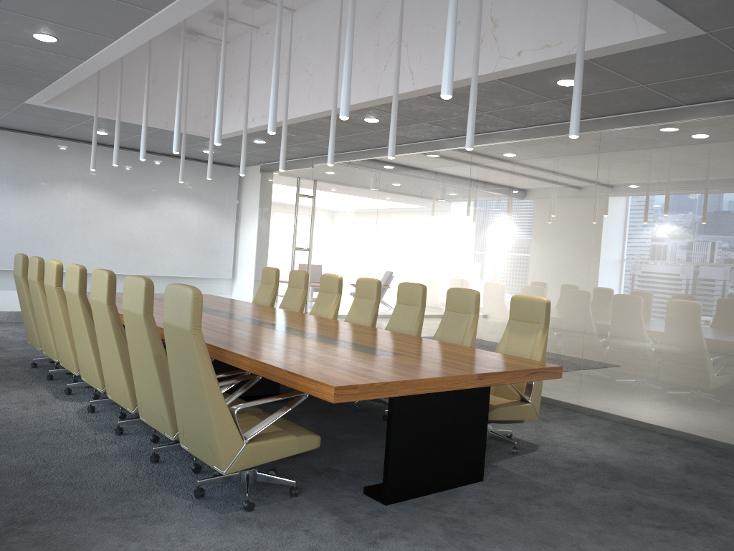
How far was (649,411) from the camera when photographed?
6938 millimetres

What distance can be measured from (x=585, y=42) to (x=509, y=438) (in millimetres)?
3590

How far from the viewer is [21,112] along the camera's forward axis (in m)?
9.77

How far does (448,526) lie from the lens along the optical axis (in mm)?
4004

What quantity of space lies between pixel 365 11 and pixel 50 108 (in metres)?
5.00

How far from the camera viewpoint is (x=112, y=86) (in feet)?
31.3

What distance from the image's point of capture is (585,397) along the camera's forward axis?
754 centimetres

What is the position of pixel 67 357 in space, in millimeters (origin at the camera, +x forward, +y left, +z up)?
(6492, 3064, -838)

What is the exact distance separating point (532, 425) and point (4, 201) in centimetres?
988

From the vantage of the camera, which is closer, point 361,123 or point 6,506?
point 6,506

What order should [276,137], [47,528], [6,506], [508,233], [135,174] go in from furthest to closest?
1. [135,174]
2. [276,137]
3. [508,233]
4. [6,506]
5. [47,528]

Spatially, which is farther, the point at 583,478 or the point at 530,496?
the point at 583,478

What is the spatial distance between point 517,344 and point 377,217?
16.2ft

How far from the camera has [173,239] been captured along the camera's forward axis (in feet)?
43.9

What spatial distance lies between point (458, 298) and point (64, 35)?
15.1ft

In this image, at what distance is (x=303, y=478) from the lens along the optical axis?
185 inches

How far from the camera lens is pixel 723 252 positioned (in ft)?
21.0

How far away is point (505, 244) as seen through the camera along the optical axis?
8539 millimetres

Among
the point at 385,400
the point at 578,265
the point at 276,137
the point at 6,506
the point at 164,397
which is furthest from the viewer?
the point at 276,137

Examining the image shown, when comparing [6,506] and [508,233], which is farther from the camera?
[508,233]

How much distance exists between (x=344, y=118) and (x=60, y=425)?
3.65 m

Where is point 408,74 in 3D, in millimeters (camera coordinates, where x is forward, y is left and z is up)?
(6936, -458, 2194)

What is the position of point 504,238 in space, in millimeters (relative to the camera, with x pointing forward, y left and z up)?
(8553, -1857, 497)
